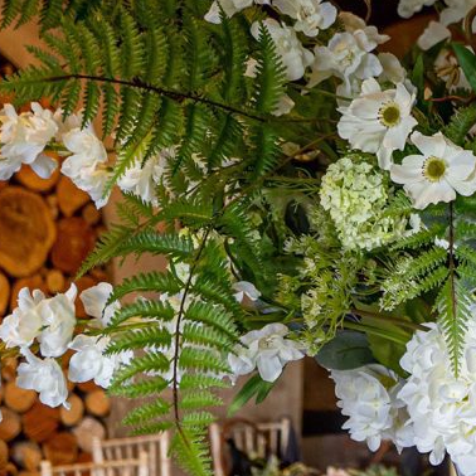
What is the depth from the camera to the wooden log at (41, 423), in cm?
519.5
